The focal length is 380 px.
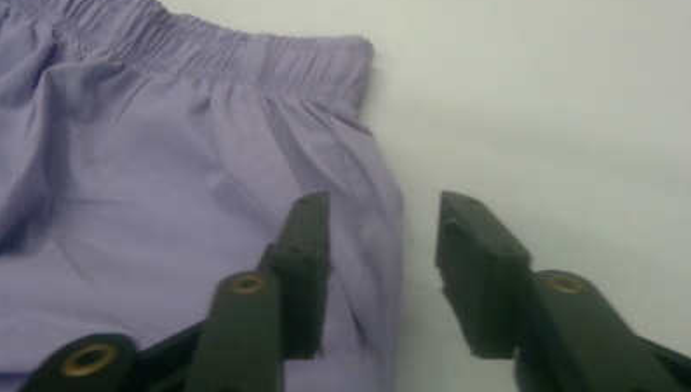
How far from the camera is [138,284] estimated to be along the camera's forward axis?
14.0 centimetres

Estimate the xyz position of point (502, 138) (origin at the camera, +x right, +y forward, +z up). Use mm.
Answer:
(70, 167, 26)

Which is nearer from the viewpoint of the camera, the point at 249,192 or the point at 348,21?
the point at 249,192

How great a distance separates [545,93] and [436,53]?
5.7 cm

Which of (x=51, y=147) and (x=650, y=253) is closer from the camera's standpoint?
(x=650, y=253)

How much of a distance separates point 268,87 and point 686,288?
7.34 inches

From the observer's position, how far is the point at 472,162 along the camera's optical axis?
16.3cm

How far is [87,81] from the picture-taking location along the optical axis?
0.188 meters

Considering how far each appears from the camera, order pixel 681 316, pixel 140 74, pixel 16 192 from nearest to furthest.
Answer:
pixel 681 316, pixel 16 192, pixel 140 74

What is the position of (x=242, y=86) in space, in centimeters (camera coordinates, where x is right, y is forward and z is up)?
(-5.0, 18.5, 5.4)

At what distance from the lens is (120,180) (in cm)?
17.0

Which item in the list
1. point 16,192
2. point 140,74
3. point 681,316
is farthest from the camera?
point 140,74

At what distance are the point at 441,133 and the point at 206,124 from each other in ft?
0.358

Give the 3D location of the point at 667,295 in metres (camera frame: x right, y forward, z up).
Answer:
(0.114, 0.131, -0.035)

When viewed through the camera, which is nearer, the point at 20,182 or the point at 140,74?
the point at 20,182

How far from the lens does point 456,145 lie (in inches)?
6.63

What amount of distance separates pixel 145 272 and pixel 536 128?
0.570 feet

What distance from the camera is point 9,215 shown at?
163 millimetres

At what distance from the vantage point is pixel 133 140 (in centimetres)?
17.7

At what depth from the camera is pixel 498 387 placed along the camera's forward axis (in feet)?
0.406

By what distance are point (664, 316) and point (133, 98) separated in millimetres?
239

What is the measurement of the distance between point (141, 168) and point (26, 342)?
0.078 meters

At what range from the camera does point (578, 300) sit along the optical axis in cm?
6.4
